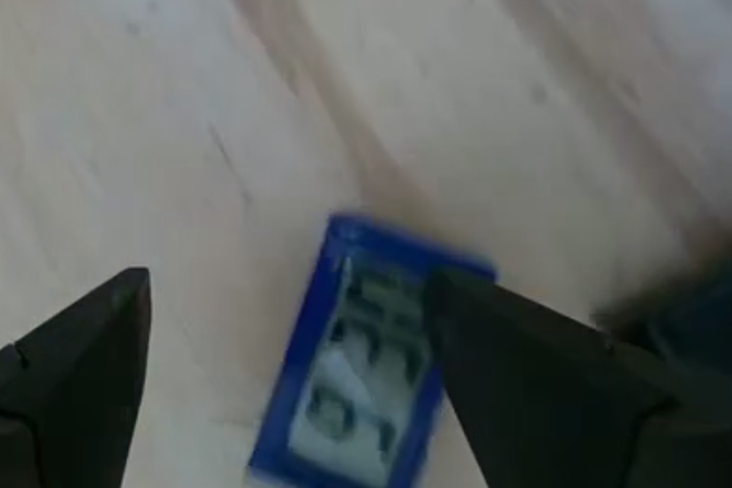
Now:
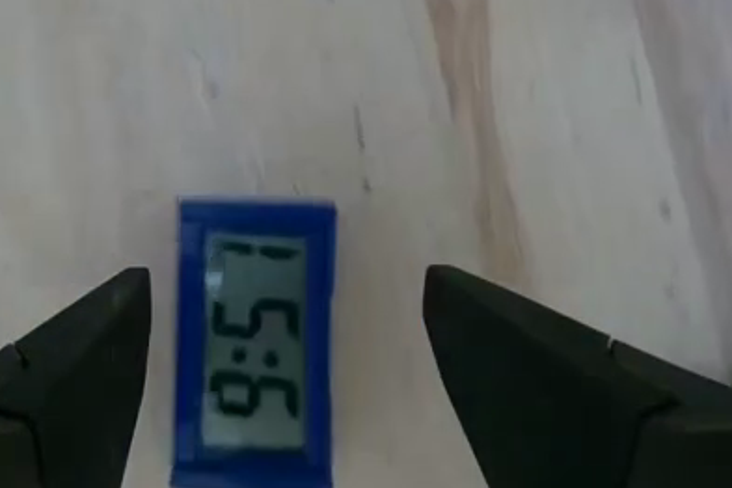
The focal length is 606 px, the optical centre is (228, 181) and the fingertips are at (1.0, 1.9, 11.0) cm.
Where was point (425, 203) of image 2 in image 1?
[304, 188]
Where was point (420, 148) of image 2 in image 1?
[279, 138]
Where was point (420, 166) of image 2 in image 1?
[286, 156]
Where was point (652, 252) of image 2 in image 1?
[541, 137]
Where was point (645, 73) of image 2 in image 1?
out of view
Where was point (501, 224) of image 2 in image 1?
[381, 176]
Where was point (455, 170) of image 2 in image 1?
[319, 144]
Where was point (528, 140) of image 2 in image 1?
[375, 86]
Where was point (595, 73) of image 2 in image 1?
out of view
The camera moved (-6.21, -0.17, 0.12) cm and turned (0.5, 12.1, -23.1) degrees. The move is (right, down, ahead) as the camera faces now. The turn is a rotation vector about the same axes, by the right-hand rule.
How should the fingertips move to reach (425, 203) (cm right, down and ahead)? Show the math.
In image 1: (304, 188)
Lens distortion: small
Without the rotation = (304, 188) rotated by (-0.5, -12.1, 23.1) degrees = (169, 197)
Shift in x = 169 - 425 = -256 px
Pixels from centre = 169 - 228 = -59 px
Depth = (focal length × move right - pixels from centre × move ahead) / shift = (606 × (-6.21) - (-59) × 0.12) / (-256) = (-3763.26 - (-7.08)) / (-256) = -3756.18 / (-256) = 14.7 cm
Right of the camera = (x - centre x) × depth / focal length = (425 - 228) × 14.7 / 606 = 4.8 cm
Down from the camera = (y - centre y) × depth / focal length = (203 - 181) × 14.7 / 606 = 0.5 cm
From the fingertips = (right, down, depth) - fingertips = (4.8, 0.5, 14.7) - (1.0, 1.9, 11.0) = (3.8, -1.4, 3.7) cm
Is that point where the fingertips would close? no
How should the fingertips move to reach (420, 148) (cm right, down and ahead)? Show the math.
In image 1: (279, 138)
Lens distortion: small
Without the rotation = (279, 138) rotated by (-0.5, -12.1, 23.1) degrees = (166, 141)
Shift in x = 166 - 420 = -254 px
Pixels from centre = 166 - 228 = -62 px
Depth = (focal length × move right - pixels from centre × move ahead) / shift = (606 × (-6.21) - (-62) × 0.12) / (-254) = (-3763.26 - (-7.44)) / (-254) = -3755.82 / (-254) = 14.8 cm
Right of the camera = (x - centre x) × depth / focal length = (420 - 228) × 14.8 / 606 = 4.7 cm
Down from the camera = (y - centre y) × depth / focal length = (148 - 181) × 14.8 / 606 = -0.8 cm
From the fingertips = (right, down, depth) - fingertips = (4.7, -0.8, 14.8) - (1.0, 1.9, 11.0) = (3.7, -2.7, 3.8) cm
Is that point where the fingertips would close? no
